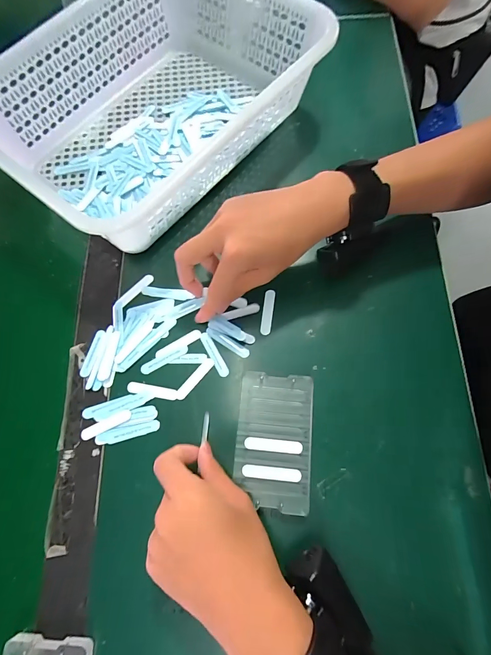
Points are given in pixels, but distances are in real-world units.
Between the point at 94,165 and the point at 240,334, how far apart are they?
0.286 m

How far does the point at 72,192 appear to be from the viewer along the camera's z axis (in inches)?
15.98

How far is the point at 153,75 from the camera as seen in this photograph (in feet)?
1.587

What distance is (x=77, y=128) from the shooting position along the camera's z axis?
0.441 metres

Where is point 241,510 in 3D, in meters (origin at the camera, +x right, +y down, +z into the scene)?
(-0.004, 0.134, 0.215)

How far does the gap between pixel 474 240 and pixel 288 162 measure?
0.834ft

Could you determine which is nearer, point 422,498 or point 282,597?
point 282,597

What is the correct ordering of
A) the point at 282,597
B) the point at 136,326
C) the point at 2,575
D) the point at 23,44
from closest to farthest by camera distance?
the point at 282,597, the point at 136,326, the point at 23,44, the point at 2,575

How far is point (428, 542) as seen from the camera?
0.849 feet

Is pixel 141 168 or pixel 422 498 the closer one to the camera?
pixel 422 498

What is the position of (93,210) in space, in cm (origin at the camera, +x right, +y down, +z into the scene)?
(-17.9, -12.9, 38.9)

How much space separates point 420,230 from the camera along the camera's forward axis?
1.159 ft

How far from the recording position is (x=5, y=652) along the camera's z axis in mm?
213

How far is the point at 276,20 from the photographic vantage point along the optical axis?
437 millimetres

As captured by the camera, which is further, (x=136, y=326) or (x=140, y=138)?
(x=140, y=138)

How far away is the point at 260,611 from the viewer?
17.2 cm

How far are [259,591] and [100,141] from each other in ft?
1.675

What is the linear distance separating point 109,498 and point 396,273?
35.8cm

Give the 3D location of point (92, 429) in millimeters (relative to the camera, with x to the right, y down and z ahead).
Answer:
(-148, 101, 290)

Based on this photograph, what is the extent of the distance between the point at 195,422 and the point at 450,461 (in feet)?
0.767

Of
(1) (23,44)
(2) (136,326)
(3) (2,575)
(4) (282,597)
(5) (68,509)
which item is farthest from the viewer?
(3) (2,575)

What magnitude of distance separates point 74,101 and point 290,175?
285mm

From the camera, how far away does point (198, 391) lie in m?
0.309
